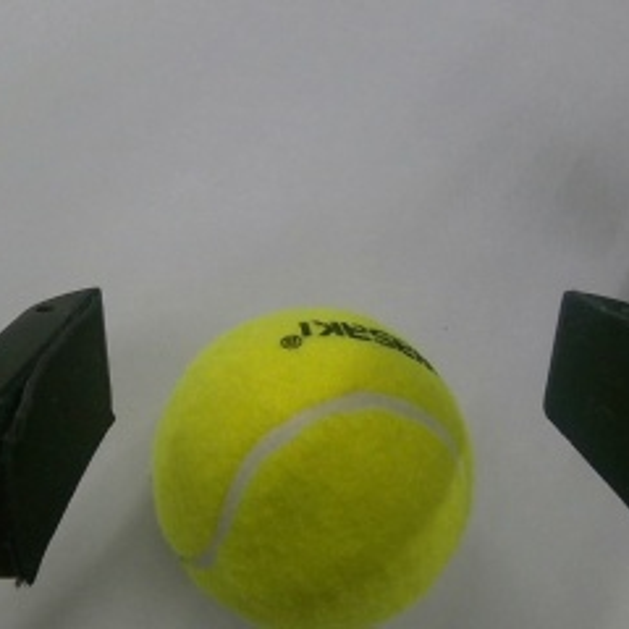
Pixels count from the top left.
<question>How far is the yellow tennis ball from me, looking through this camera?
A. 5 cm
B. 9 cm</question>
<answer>B</answer>
